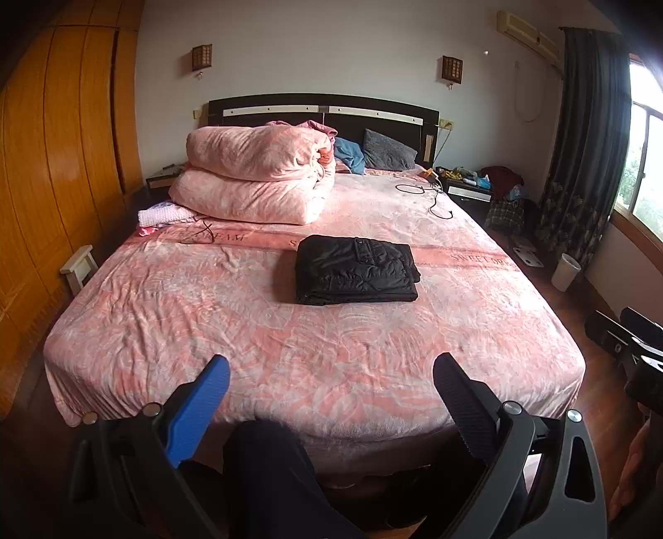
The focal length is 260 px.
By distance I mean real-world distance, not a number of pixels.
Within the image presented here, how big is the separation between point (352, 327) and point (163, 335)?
462mm

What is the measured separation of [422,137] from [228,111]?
169.4cm

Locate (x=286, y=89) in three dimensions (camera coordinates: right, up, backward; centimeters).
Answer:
(-36.9, 158.7, -163.2)

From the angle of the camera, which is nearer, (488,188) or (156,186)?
(156,186)

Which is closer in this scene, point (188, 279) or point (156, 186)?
point (188, 279)

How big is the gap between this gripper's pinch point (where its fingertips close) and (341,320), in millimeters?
479

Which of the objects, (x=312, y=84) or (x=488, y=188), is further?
(x=488, y=188)

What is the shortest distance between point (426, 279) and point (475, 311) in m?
0.184

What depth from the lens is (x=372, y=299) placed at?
650 millimetres

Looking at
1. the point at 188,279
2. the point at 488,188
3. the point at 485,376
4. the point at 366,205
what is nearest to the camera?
the point at 485,376

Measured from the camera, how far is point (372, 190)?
4.572 feet

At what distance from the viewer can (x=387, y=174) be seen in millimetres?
1686

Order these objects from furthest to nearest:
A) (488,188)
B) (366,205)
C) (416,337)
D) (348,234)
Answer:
(488,188), (366,205), (348,234), (416,337)

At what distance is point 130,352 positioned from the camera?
45.0cm

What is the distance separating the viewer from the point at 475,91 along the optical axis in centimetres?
158.4

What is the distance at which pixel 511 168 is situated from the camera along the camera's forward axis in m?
2.006

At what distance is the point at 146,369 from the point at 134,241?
70.5 centimetres

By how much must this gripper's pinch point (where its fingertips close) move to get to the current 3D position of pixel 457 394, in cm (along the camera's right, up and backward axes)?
(5.5, -1.4, 3.7)

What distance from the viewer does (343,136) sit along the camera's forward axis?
1849 millimetres

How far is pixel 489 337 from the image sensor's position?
0.572m

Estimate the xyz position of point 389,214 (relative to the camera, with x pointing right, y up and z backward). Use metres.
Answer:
(0.269, 0.309, -1.121)

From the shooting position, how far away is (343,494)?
1.933 ft

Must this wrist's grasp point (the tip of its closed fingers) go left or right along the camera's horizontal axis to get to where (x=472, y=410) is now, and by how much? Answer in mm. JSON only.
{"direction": "right", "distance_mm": 56}

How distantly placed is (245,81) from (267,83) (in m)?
0.207

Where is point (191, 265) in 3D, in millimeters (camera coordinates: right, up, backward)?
(-447, 54, -727)

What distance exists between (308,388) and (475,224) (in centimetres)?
122.7

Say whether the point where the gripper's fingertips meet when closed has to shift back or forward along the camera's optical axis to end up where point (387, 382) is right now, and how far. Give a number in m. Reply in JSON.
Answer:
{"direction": "forward", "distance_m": 0.344}
